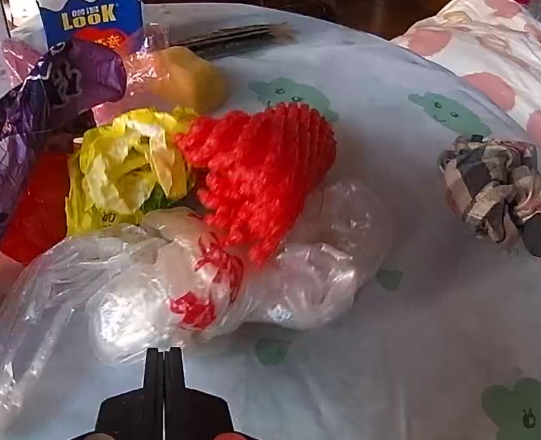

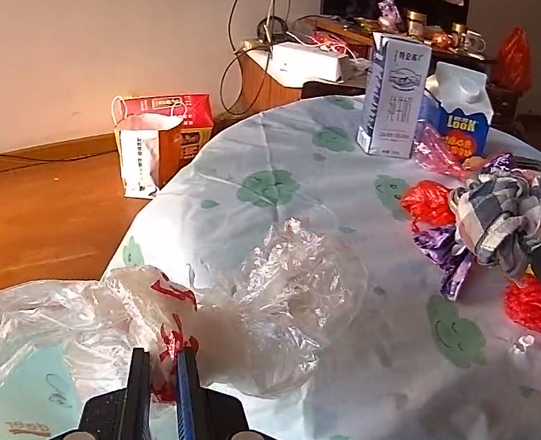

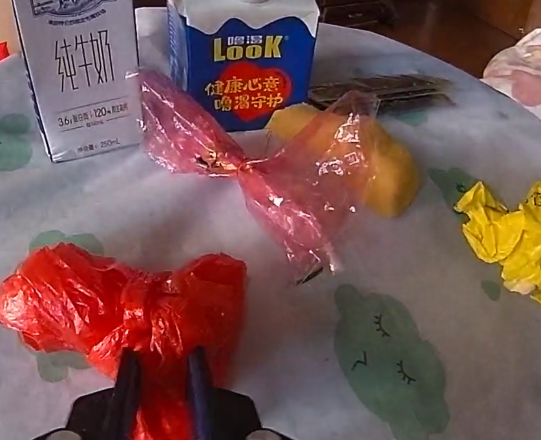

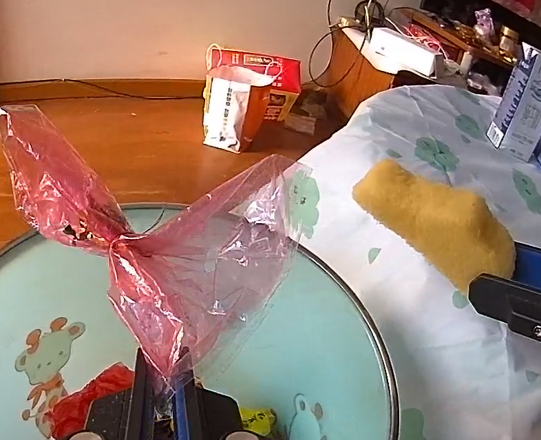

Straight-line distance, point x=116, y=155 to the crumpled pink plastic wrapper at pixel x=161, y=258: 129.6 centimetres.
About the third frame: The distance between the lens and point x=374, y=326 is 16.8 centimetres.
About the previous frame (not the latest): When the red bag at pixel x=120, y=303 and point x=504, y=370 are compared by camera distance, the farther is point x=504, y=370.
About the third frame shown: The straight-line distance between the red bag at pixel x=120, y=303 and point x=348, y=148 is 11.9 centimetres.
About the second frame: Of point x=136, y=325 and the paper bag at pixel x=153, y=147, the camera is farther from the paper bag at pixel x=153, y=147.
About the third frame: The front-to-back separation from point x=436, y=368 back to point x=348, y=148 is 2.9 centimetres.
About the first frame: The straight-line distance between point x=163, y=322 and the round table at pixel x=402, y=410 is 8.8 centimetres.
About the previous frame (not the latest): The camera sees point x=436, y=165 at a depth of 24.9 centimetres.
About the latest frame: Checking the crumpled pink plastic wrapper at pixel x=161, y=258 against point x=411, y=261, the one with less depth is the crumpled pink plastic wrapper at pixel x=161, y=258.
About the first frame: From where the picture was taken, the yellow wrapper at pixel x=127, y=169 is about 13.8 centimetres away.
